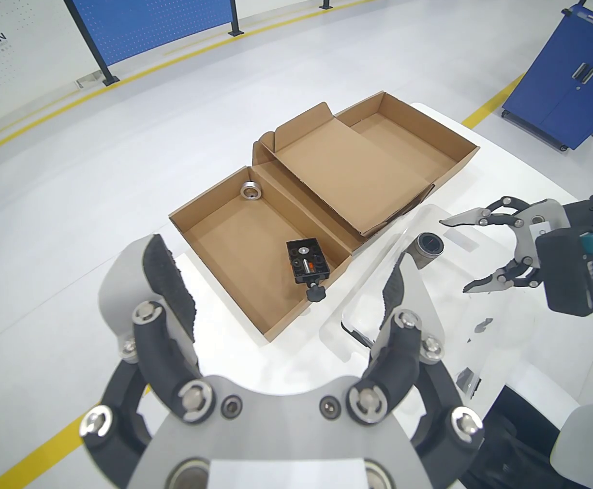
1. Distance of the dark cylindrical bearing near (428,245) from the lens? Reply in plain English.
The camera sees the dark cylindrical bearing near (428,245) at a depth of 44.2cm.
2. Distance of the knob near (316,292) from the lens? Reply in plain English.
The knob near (316,292) appears at a camera distance of 37.3cm.
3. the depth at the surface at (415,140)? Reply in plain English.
The distance between the lens and the surface at (415,140) is 67.1cm.
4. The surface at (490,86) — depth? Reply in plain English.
The distance from the camera to the surface at (490,86) is 200.8cm.
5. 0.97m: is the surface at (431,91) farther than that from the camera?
yes
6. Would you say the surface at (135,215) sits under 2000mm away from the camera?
yes
